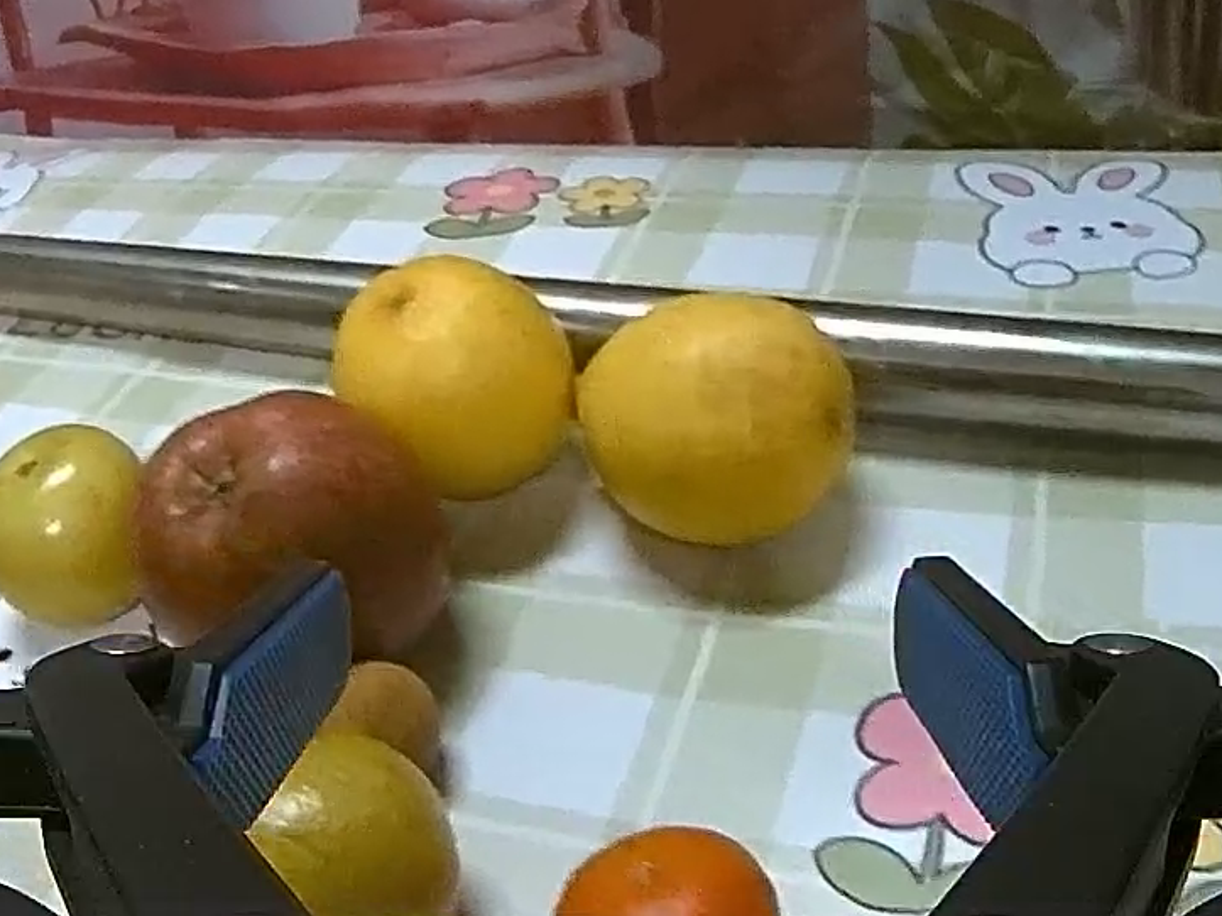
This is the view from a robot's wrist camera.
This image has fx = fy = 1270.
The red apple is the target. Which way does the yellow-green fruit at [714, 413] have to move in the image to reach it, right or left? left
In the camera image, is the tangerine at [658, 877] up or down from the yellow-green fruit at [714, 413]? down
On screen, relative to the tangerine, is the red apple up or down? up
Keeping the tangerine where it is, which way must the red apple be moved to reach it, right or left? right
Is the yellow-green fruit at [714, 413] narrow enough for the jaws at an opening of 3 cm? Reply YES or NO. NO
